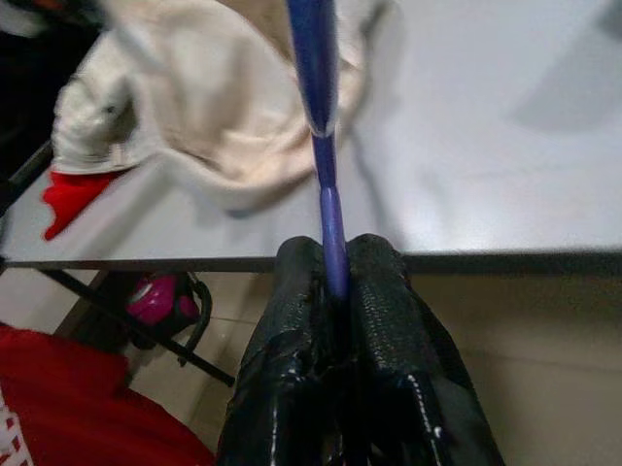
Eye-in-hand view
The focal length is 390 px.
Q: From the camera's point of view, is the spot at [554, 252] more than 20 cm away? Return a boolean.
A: false
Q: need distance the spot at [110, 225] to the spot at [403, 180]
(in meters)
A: Around 0.325 m, point to point.
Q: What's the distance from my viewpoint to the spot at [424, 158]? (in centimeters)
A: Maybe 20.9 cm.
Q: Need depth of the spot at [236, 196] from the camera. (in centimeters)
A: It's 24.4 cm away.
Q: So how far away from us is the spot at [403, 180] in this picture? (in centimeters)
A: 20.7 cm from the camera.
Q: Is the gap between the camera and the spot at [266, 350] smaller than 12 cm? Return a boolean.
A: true
